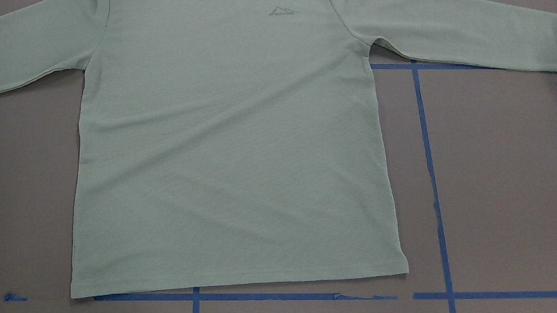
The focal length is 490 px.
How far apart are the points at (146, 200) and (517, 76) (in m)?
0.711
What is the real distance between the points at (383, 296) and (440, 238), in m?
0.137
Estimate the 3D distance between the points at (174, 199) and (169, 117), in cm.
14.6
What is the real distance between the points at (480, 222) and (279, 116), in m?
0.372
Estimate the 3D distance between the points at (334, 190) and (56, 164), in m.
0.472
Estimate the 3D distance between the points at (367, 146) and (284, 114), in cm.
15.3
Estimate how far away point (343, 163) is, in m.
0.834
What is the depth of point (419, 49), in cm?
91.4
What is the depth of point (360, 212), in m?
0.803
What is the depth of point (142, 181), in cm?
82.1
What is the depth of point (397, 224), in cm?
79.6
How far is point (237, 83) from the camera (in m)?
0.889
